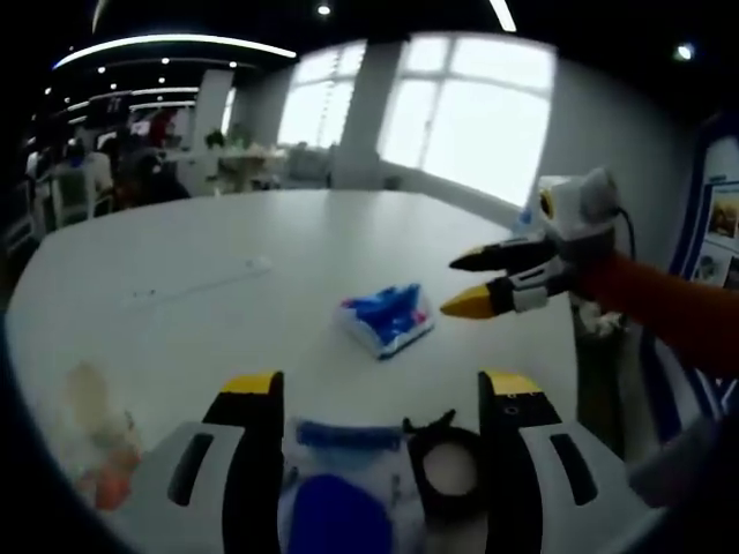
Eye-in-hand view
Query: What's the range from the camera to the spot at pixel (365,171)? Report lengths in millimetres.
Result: 1506 mm
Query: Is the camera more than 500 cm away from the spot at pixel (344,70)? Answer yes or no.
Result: No
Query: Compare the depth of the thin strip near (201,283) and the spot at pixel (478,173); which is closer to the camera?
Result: The thin strip near (201,283)
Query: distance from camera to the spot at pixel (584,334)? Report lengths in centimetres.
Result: 104 cm
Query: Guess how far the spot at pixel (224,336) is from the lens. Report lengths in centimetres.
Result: 25 cm
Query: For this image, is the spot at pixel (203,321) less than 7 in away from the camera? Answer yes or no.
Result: No
